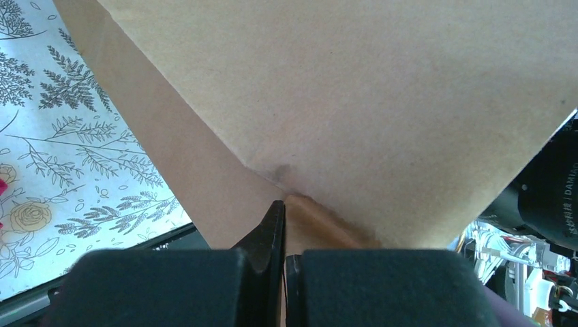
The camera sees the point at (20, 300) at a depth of 25.1 cm.
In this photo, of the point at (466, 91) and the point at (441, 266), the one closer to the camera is the point at (441, 266).
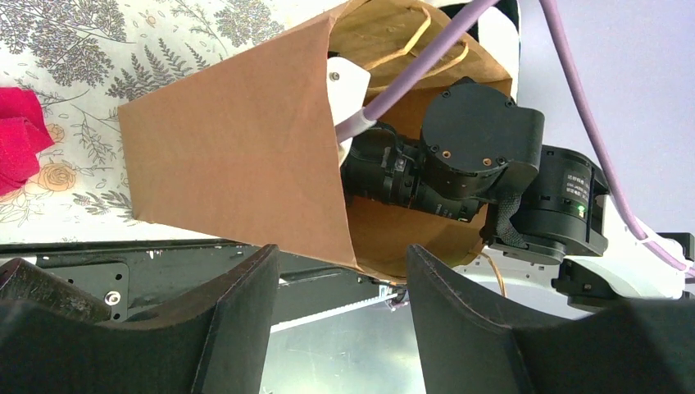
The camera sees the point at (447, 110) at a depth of 20.1 cm.
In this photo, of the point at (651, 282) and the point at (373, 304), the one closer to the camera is the point at (651, 282).
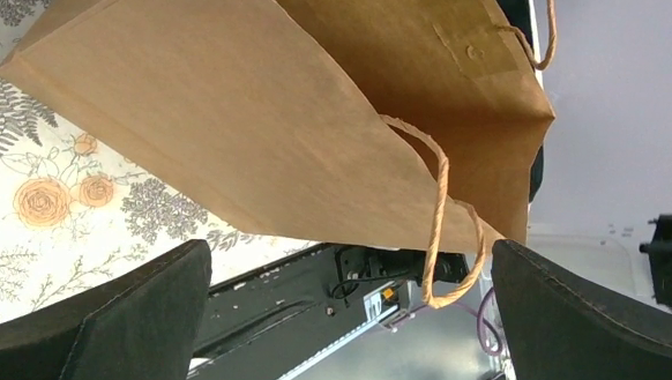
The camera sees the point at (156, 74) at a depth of 27.0 cm.
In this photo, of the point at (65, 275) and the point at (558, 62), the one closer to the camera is the point at (65, 275).
